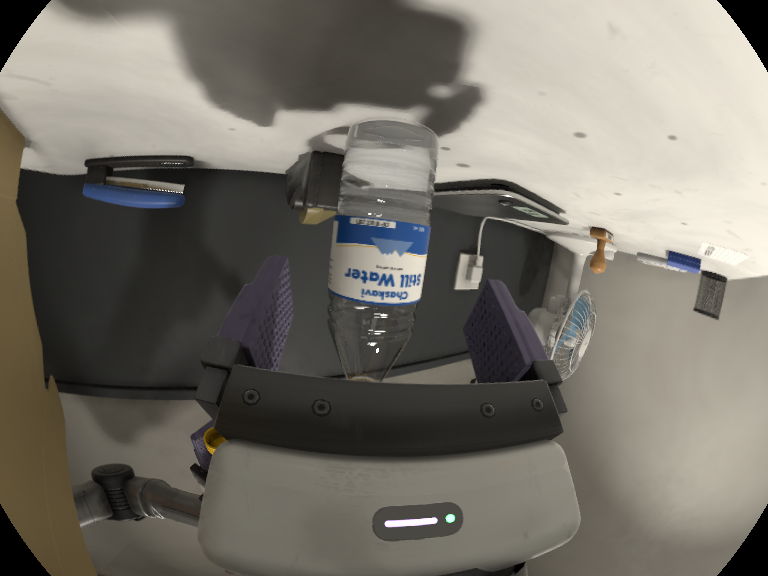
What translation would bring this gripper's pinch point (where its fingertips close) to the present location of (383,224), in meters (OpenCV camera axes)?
(-0.001, -0.040, 0.013)

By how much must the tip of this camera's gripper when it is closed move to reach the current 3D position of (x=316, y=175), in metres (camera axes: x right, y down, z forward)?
(-0.063, -0.107, 0.091)

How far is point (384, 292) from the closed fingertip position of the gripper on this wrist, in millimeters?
22

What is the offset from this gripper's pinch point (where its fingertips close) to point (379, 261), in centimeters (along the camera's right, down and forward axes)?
(-0.4, -2.0, 1.8)

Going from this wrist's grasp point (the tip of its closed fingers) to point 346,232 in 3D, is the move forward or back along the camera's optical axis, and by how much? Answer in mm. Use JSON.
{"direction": "forward", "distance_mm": 21}

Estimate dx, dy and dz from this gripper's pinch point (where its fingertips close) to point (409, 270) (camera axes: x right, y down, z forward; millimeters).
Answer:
(14, -15, 25)

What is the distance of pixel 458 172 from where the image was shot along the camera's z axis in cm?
24.3

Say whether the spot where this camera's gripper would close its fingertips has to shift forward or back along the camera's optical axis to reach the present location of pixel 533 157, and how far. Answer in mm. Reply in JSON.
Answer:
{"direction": "forward", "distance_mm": 19}

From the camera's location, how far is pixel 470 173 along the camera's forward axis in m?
0.237

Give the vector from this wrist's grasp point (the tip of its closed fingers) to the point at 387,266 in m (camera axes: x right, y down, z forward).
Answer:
(0.001, -0.017, 0.019)

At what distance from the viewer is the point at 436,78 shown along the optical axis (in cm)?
8.5

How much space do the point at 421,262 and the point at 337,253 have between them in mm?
52

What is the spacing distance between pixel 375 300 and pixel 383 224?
0.044 metres

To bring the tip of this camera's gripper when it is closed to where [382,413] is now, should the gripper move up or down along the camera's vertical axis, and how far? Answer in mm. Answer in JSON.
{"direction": "down", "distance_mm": 26}

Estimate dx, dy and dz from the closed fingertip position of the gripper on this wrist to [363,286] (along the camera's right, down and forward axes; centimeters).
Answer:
(-1.3, -0.5, 2.2)

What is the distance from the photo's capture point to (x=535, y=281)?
0.801m

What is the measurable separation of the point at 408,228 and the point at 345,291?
5.2cm

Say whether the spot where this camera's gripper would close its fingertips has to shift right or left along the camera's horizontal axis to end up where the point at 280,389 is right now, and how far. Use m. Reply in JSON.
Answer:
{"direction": "left", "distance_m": 0.027}

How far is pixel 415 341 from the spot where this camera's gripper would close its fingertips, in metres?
0.473

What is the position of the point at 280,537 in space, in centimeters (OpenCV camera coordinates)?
(-2.0, 4.8, 3.2)
